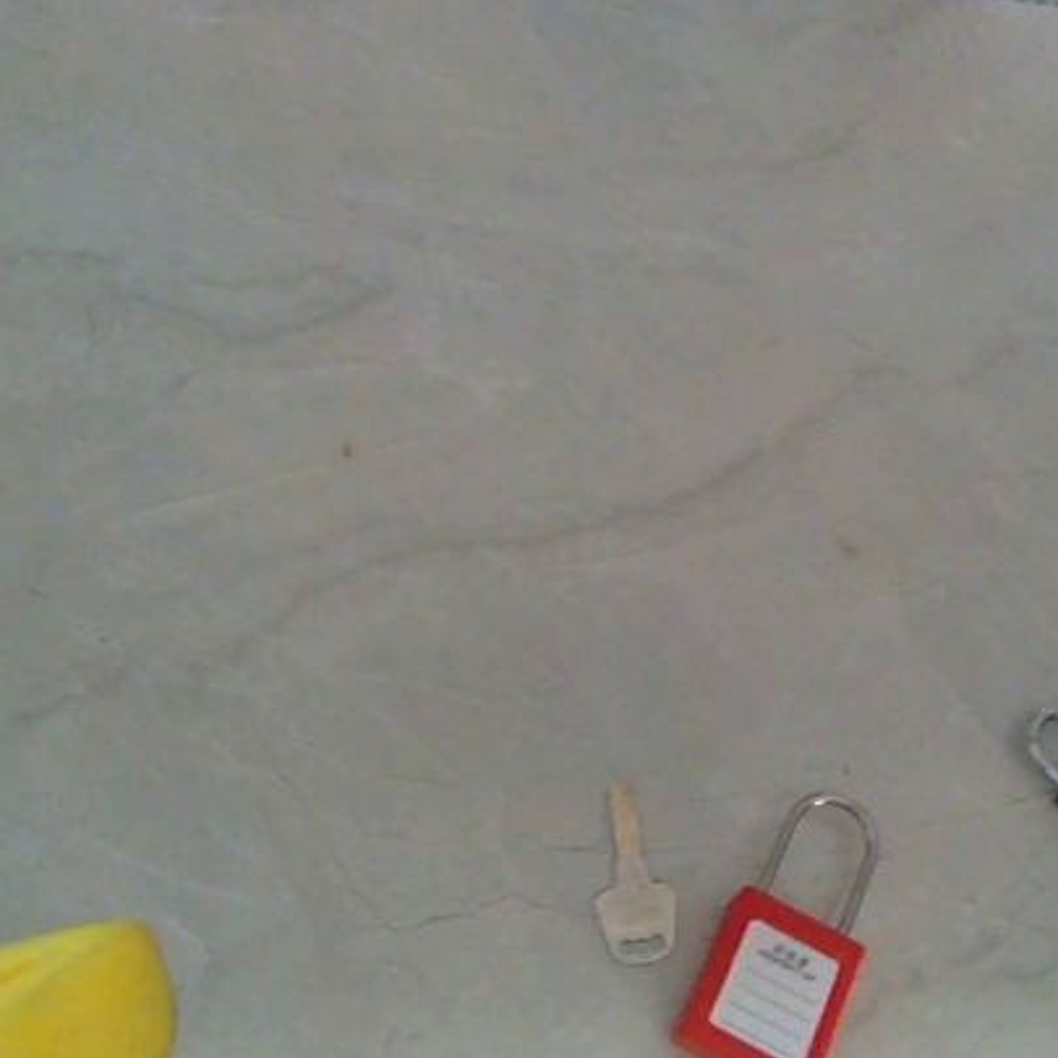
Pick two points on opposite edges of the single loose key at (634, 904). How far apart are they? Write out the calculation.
Actual span ≈ 4.8 cm
Edge pixels: (634, 798), (634, 962)
Apparent span = 962 - 798 = 164 px
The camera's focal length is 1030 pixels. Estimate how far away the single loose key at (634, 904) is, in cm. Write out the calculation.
Depth = focal length * actual span / apparent span = 1030 * 4.8 / 164 = 30.1 cm
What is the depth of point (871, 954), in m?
0.31
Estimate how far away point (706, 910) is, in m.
0.30
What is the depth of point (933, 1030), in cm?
29.8
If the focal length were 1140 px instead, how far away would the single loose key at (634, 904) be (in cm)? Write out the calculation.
Depth = focal length * actual span / apparent span = 1140 * 4.8 / 164 = 33.4 cm
